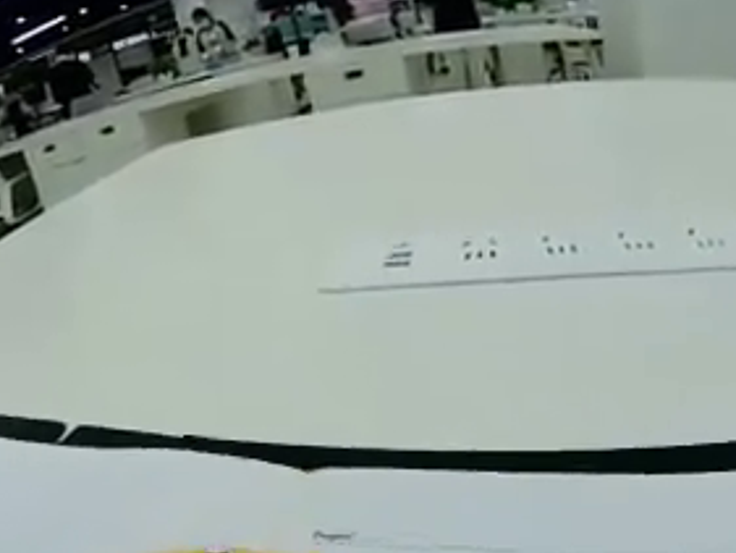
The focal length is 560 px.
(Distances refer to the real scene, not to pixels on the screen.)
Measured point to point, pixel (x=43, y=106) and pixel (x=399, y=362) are 527 cm apart.
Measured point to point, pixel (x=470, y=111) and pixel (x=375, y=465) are 57 cm apart.
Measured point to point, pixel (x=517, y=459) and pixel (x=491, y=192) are 25 cm apart.
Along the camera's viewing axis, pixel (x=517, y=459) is 15 cm out.
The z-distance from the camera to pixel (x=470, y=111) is 65 cm.
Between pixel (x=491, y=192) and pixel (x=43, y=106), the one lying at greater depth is pixel (x=43, y=106).
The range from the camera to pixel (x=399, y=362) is 21 cm.
